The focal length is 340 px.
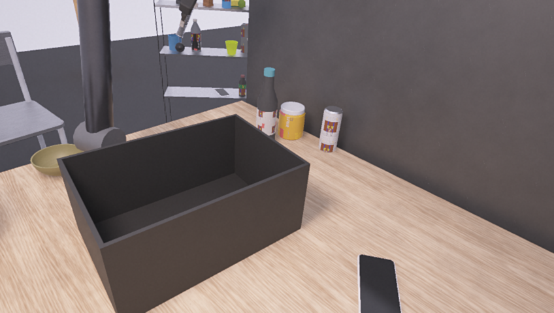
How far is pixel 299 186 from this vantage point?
67.5 centimetres

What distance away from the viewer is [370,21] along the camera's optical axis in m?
0.897

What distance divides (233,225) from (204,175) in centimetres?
27.6

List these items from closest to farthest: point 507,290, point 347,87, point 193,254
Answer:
point 193,254
point 507,290
point 347,87

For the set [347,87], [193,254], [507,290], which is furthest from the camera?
[347,87]

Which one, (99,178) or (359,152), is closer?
(99,178)

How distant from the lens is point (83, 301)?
0.570 m

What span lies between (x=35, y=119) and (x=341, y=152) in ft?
5.492

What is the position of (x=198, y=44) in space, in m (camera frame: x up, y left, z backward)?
(0.790, 0.555, -2.432)

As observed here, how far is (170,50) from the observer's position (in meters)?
2.450

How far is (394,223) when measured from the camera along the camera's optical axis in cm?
79.2

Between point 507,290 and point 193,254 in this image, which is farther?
point 507,290

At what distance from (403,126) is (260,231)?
1.676ft

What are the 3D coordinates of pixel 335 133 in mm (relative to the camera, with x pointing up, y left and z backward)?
(68, -170, -1005)

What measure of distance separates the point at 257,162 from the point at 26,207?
510 millimetres

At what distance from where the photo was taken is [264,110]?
982 mm

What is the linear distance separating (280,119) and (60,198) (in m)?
0.616

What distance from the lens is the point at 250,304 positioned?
58.7cm

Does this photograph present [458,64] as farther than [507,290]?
Yes

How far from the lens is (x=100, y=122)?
2.356ft

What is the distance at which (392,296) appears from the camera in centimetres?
61.3

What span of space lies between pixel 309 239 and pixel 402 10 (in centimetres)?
58.6

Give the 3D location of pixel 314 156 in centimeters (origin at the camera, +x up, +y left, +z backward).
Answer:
(-0.1, -11.1, -101.7)
